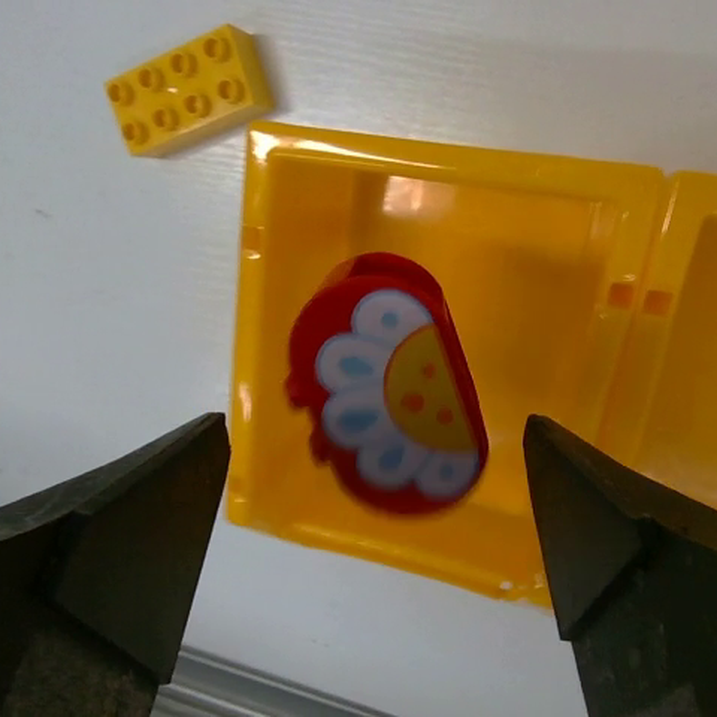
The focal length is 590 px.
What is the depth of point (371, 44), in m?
0.231
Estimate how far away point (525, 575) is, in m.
0.227
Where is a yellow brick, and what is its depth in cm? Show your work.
Pixel: (199, 90)
Endpoints: (120, 128), (259, 62)
Size in the image = √((259 − 120)² + (128 − 62)²) = 154 px
Actual size ≈ 6.5 cm
Distance = focal length × actual size / size in the image = 590 × 6.5 / 154 = 24.9 cm
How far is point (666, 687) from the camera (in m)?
0.063
